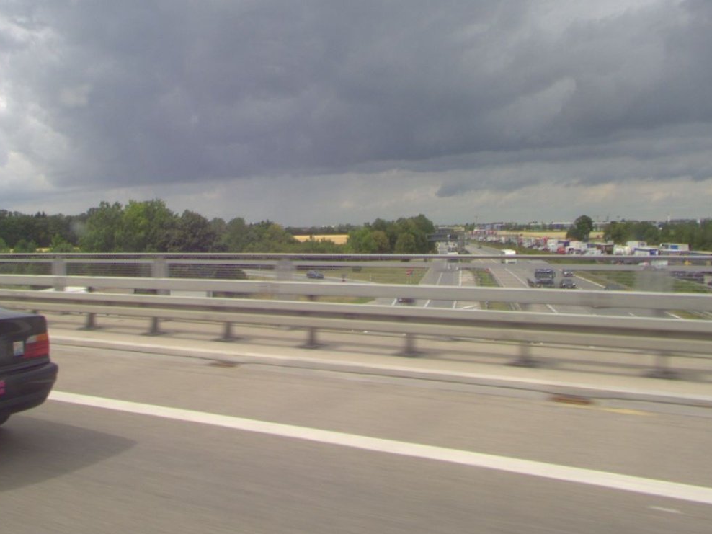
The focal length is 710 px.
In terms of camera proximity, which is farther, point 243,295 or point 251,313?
point 243,295

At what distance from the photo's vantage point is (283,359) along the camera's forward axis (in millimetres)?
8631

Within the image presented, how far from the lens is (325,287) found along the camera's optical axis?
9.20 meters

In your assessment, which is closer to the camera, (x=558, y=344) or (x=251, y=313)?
(x=558, y=344)

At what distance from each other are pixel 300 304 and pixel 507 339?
256 cm

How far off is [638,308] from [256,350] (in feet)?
14.4

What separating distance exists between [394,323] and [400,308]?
1.39 meters

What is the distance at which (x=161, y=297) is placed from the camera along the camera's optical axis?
9967 millimetres

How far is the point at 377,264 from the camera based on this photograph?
396 inches

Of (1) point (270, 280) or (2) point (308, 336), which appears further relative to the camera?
(1) point (270, 280)

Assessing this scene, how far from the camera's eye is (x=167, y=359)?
8984 millimetres

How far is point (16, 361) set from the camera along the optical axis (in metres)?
4.08

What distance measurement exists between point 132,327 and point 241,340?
2184 millimetres

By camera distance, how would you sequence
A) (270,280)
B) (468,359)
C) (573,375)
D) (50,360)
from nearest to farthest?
1. (50,360)
2. (573,375)
3. (468,359)
4. (270,280)

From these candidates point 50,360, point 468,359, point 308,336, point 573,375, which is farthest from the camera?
point 308,336

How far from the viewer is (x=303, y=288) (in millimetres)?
9320

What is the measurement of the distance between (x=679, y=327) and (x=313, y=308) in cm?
394

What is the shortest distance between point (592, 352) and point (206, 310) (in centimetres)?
491

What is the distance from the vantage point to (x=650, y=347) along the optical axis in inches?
298

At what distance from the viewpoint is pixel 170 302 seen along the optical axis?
9918mm

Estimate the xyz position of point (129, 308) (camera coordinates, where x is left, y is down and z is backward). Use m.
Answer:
(3.39, 0.60, -10.24)

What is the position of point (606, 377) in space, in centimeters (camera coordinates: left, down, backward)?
(-249, 108, -775)

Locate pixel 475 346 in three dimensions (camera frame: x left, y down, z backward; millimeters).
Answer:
(-1482, 965, -9411)
